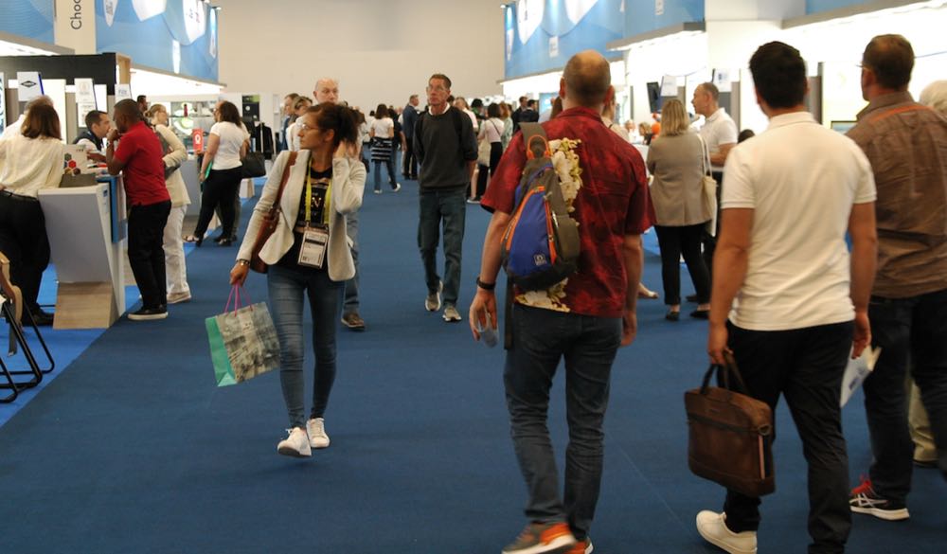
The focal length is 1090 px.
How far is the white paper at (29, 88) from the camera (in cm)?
1020.3
